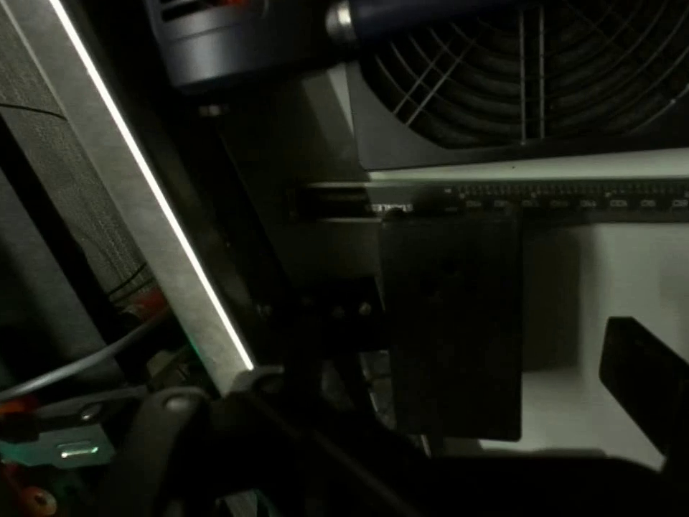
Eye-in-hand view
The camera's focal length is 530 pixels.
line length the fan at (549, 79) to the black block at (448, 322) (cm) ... 9.0
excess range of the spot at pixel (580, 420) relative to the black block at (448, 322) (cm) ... 5.2
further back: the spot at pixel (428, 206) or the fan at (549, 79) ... spot at pixel (428, 206)
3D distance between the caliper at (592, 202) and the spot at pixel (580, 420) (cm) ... 9.8
